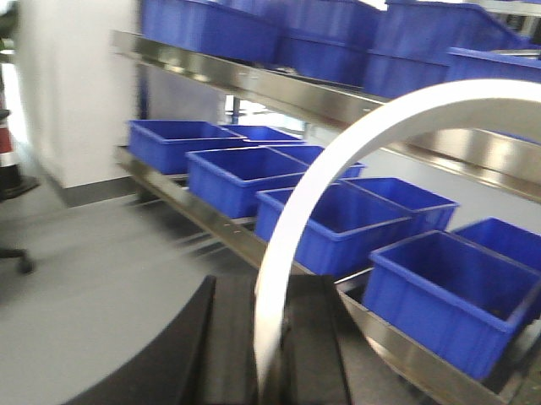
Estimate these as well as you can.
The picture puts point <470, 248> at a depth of 1.40 meters.
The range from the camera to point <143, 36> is 1.73 meters.
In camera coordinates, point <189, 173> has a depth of 1.71 meters.
